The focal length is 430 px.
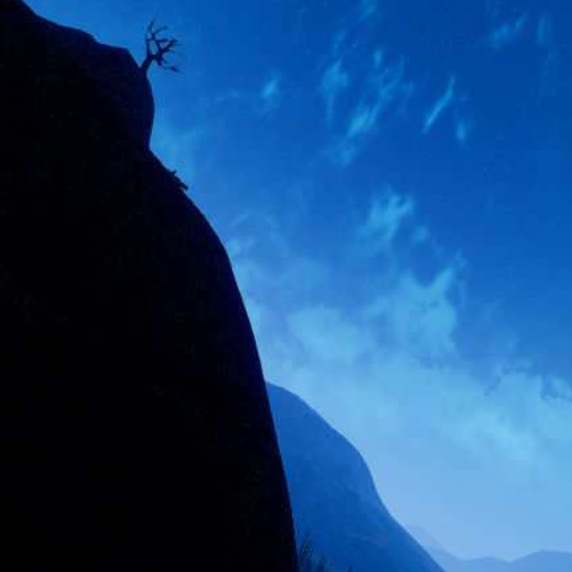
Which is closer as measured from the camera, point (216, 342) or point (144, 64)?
point (216, 342)

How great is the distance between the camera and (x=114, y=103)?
14278mm

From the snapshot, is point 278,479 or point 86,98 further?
point 86,98

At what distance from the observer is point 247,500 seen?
1018 cm

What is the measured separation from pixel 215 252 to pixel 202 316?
277cm

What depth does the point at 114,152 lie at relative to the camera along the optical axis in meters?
13.7

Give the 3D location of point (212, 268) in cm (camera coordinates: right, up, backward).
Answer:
(-247, 62, -1491)

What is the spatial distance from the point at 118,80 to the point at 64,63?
1004 centimetres

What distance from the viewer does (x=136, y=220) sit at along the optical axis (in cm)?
1372

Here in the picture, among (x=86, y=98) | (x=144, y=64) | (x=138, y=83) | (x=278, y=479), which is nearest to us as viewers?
(x=278, y=479)

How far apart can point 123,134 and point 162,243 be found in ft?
12.3

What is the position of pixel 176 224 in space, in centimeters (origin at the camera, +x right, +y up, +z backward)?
(-364, 209, -1478)

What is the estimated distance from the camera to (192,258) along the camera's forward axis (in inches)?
568

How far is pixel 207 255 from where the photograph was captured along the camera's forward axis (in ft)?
49.0

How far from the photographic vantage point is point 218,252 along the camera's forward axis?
610 inches

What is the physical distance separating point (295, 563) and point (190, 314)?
24.9ft

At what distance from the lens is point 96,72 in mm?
20373

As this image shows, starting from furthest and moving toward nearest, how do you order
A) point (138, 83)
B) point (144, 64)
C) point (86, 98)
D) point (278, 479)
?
1. point (144, 64)
2. point (138, 83)
3. point (86, 98)
4. point (278, 479)

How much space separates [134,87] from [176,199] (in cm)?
1059

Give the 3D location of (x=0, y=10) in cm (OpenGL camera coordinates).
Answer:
(-657, 641, -1057)

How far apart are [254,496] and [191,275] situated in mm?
6912

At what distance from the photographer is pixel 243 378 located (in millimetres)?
13460
